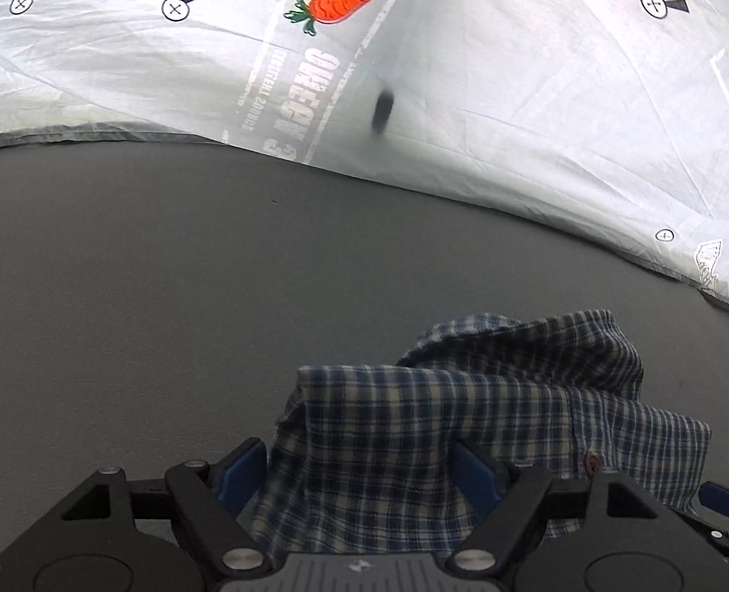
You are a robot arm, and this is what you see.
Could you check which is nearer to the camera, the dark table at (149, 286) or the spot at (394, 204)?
The dark table at (149, 286).
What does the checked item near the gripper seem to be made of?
Woven fabric
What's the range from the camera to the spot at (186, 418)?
7.6 in.
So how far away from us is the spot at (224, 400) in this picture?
8.1 in.
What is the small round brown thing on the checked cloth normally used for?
Fastening clothing
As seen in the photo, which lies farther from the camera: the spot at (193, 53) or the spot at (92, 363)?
The spot at (193, 53).
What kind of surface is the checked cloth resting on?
It is resting on a plain, dark grey flat surface.
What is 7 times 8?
56
